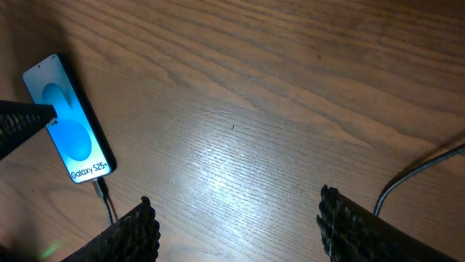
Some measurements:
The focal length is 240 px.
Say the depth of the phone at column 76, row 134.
~28.9 centimeters
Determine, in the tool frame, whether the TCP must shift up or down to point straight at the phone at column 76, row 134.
down
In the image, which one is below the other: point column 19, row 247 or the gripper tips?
point column 19, row 247
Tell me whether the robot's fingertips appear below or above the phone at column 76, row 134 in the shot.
below
